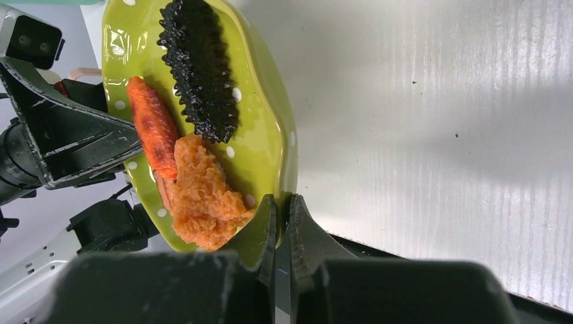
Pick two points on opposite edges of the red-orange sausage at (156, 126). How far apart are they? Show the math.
Real size ≈ 2.7 cm
Edge pixels: (137, 134), (173, 120)
Size in the image = sqrt((173 - 137)^2 + (134 - 120)^2) = 39 px
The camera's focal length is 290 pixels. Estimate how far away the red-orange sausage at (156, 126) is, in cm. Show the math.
Depth = focal length * real size / size in the image = 290 * 2.7 / 39 = 20.1 cm
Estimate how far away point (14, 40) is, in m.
0.246
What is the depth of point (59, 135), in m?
0.223
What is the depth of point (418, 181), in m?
0.189
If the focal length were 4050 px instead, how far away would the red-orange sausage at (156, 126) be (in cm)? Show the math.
Depth = focal length * real size / size in the image = 4050 * 2.7 / 39 = 280.4 cm
